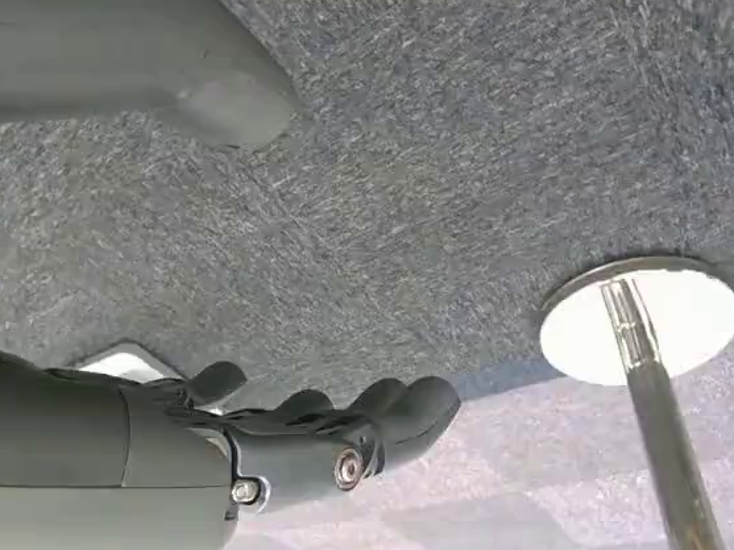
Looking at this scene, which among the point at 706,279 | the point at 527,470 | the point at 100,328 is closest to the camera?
the point at 706,279

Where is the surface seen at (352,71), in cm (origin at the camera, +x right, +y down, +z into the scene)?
(-2.0, -24.2, 68.7)

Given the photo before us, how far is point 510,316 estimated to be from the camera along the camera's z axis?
0.974 meters

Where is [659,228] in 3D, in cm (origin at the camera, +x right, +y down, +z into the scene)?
(39.9, -6.4, 83.7)

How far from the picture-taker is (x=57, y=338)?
109.2 centimetres

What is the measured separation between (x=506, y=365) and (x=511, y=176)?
16.11 inches

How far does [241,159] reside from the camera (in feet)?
2.548

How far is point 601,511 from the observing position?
143.9 cm

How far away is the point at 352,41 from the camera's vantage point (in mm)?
663

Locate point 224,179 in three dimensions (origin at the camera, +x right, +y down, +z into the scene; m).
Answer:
(-0.205, -0.136, 0.801)

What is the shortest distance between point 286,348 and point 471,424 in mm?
428

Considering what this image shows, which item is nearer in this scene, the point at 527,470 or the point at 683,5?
the point at 683,5

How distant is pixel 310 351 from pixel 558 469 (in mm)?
649

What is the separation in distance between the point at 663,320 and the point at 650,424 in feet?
0.558

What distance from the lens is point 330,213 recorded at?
0.839 meters

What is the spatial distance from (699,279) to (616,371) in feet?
0.700

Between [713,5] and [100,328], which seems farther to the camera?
[100,328]

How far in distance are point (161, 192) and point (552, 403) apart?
2.688 feet

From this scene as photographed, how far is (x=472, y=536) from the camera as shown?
62.60 inches

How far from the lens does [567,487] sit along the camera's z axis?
136.7 centimetres

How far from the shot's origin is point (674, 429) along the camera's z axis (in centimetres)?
80.9

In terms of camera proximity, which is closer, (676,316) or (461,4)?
(461,4)

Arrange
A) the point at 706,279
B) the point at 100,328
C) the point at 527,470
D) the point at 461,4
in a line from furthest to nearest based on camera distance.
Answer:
the point at 527,470 → the point at 100,328 → the point at 706,279 → the point at 461,4
